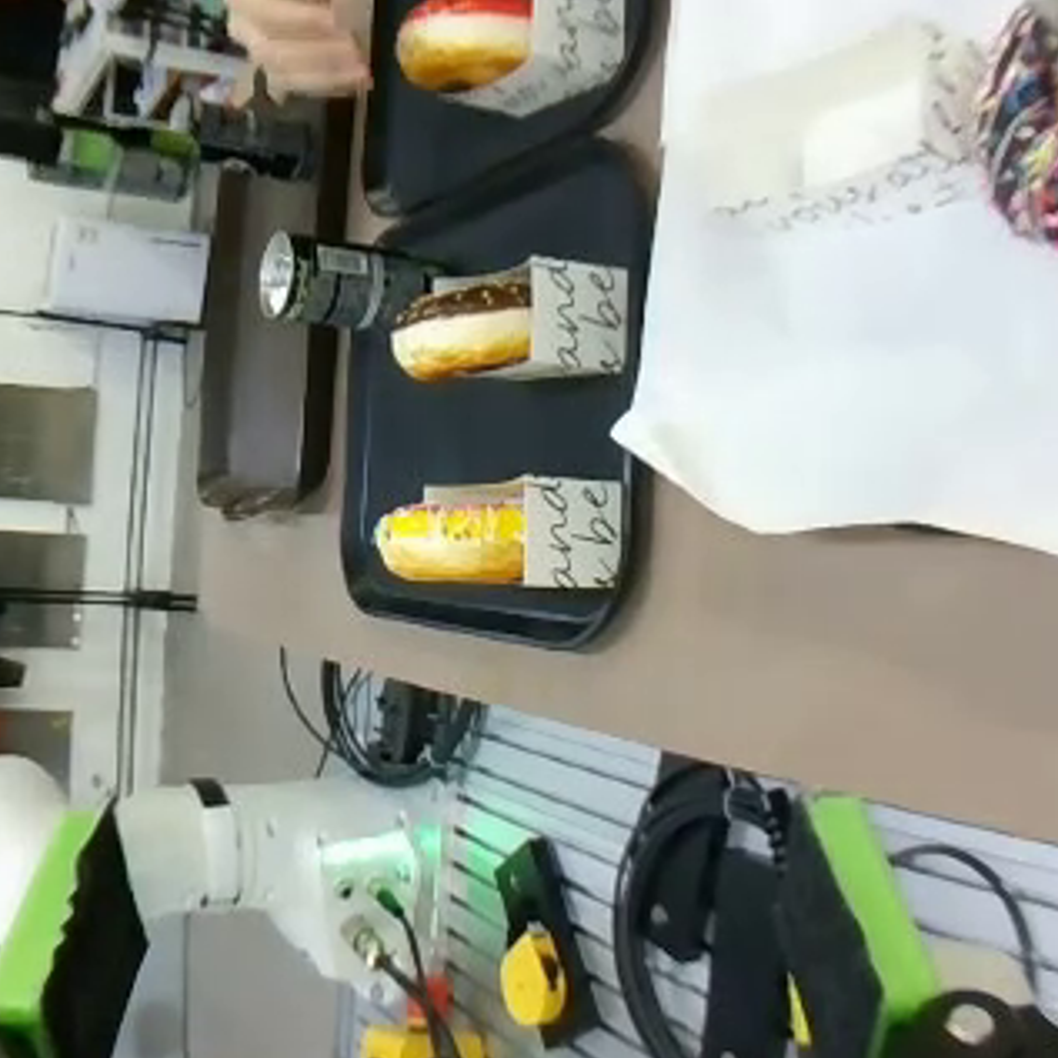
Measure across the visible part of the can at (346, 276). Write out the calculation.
Physical size ≈ 4.7 cm
Edges: (338, 326), (352, 244)
Size in pixels = √((352 - 338)² + (326 - 244)²) = 83 px
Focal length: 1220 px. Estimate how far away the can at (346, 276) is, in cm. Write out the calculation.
Distance = focal length × physical size / size in pixels = 1220 × 4.7 / 83 = 69.1 cm
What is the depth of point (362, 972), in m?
0.970
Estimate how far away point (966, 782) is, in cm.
37.8
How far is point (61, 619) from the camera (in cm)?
371.7
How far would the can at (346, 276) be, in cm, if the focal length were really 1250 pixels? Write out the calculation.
Distance = focal length × physical size / size in pixels = 1250 × 4.7 / 83 = 70.8 cm
